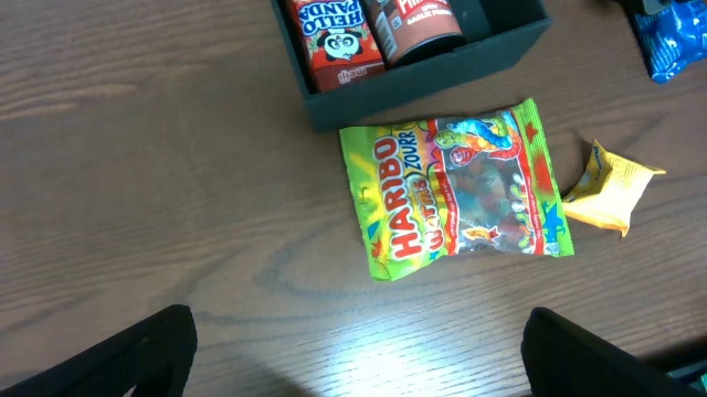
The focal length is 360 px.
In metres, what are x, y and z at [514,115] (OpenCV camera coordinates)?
(0.143, -0.077, 0.326)

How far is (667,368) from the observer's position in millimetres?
310

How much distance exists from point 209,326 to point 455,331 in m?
0.221

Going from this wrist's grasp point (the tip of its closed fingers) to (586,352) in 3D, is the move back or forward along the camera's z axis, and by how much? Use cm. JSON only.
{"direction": "back", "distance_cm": 2.5}

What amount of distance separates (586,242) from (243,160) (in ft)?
1.073

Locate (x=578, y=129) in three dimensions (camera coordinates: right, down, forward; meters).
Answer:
(0.211, -0.066, 0.339)

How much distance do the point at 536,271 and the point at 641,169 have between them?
124mm

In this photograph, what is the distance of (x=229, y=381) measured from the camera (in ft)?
1.036

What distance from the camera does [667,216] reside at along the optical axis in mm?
329

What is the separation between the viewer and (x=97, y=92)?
350 millimetres

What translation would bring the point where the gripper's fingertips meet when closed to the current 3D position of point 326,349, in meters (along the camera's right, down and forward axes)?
(-0.026, 0.100, 0.223)

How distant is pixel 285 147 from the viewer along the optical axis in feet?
1.118

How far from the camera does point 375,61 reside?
297 millimetres

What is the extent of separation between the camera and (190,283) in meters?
0.327

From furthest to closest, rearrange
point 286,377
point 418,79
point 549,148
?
1. point 549,148
2. point 286,377
3. point 418,79

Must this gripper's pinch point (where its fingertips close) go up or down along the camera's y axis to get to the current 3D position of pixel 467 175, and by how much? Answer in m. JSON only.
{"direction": "up", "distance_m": 0.053}

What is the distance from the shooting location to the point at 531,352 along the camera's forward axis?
0.298 feet

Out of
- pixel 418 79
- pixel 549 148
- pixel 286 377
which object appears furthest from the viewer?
pixel 549 148

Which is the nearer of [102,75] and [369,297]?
[369,297]

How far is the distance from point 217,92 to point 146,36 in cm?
9.5

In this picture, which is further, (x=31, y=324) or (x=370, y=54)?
(x=31, y=324)

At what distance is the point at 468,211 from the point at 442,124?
8.3 centimetres

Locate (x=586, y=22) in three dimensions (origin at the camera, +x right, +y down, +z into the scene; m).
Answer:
(0.228, -0.176, 0.353)

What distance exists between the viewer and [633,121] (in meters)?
0.340

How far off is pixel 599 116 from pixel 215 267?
0.389 metres

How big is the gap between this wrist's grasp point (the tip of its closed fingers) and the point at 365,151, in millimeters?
236

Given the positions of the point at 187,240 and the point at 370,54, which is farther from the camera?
the point at 187,240
